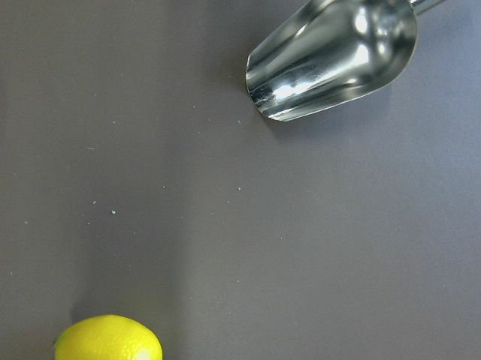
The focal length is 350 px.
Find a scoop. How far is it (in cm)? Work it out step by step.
Pixel: (330, 60)
Edges: (245, 80), (415, 21)
Size in the image = √((415 - 245)² + (80 - 21)²) = 180 px
Physical size ≈ 14.9 cm
Depth = focal length · physical size / size in the image = 350 · 14.9 / 180 = 29.0 cm
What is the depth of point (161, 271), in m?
0.324
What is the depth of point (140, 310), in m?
0.324
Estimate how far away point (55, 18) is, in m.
0.319
